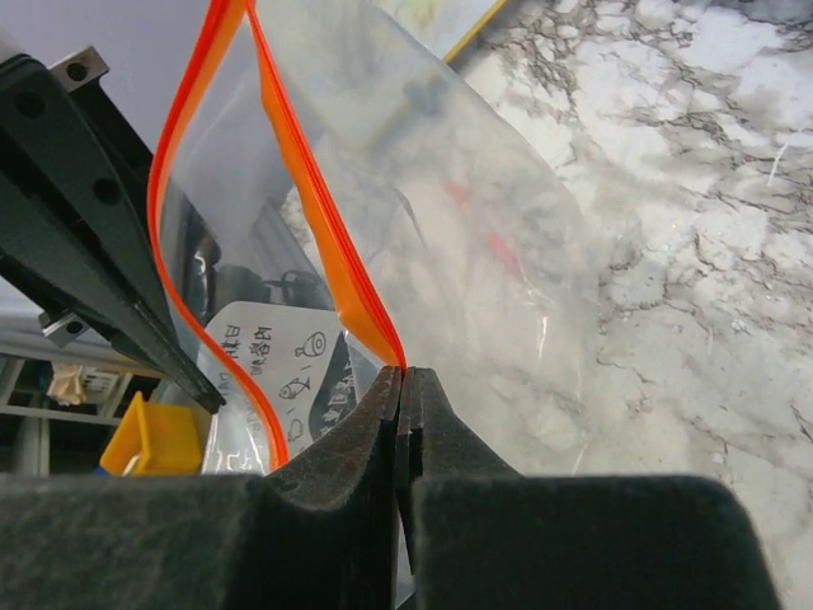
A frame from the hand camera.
- Robot self-check: advance 16 millimetres in gripper direction; still short of the zipper @ (334,228)? Yes or no?
- Yes.
- What is the Euclidean distance from the gripper fingertips to the bag @ (488,254)? No need to be exact.
- 316 millimetres.
- Which way is the zipper @ (334,228) from the fingertips, left or right, and how far? No need to be exact.
- Left by 19 millimetres.
